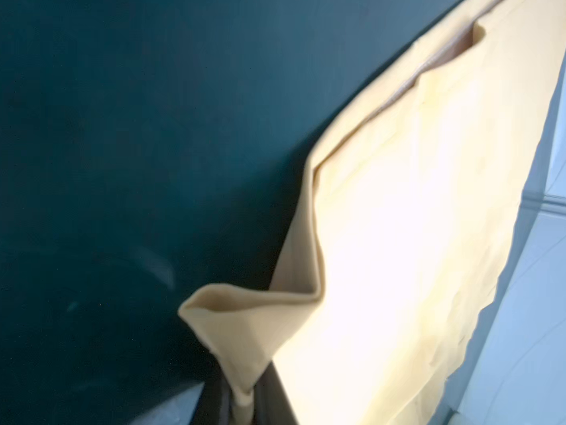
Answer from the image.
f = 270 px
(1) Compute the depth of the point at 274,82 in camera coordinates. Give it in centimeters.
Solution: 8.2 cm
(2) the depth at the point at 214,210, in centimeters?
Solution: 7.7 cm
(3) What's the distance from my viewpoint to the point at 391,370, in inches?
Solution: 8.1 in
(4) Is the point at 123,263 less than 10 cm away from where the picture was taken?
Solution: yes
